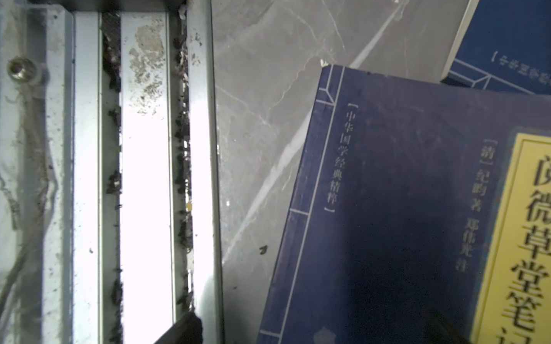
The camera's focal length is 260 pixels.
The estimated depth of the point at <413, 114> from the camera is 108 millimetres.
The z-distance from the camera to the point at <293, 299> is 108 millimetres.
The image puts the point at <217, 162> at a depth of 124 millimetres.
Straight-line distance, the point at <449, 40> to the point at <293, 299>: 141 millimetres.
The estimated depth of the point at <328, 171> from the camera is 114 millimetres.
From the lens, the point at <449, 40> is about 125 millimetres away.
